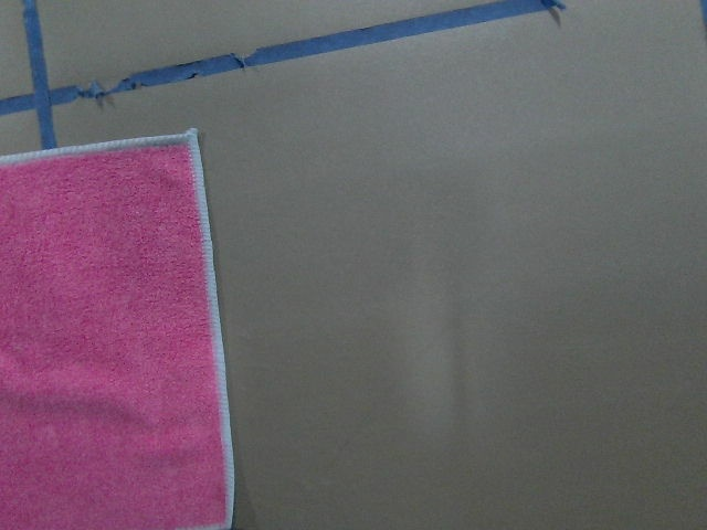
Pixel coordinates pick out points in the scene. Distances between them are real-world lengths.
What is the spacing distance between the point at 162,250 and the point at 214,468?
0.14 m

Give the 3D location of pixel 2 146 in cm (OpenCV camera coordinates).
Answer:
(-22.3, -7.4, 32.2)

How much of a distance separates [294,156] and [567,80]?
0.16 m

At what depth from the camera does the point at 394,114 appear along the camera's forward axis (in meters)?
0.30

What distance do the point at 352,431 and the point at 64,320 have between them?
7.44 inches

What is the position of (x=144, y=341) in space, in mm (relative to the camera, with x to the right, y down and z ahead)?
(-128, 48, 310)

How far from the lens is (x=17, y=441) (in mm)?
313

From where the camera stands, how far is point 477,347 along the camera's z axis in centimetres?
29.6

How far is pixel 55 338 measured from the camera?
1.031 feet

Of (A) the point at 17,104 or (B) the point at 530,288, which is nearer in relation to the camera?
(B) the point at 530,288

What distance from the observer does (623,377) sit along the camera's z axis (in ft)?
0.95

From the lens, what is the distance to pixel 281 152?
1.008 ft

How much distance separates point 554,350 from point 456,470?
0.294ft

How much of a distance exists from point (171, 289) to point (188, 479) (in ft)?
0.37

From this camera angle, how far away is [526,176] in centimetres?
29.5

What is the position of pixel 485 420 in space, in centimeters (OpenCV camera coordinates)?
(7.6, 9.1, 29.6)

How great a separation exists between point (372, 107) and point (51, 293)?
0.745 ft

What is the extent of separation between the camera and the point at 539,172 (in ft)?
0.97

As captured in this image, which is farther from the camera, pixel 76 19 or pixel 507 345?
pixel 76 19

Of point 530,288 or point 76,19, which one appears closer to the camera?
point 530,288

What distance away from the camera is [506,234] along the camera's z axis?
29.6cm
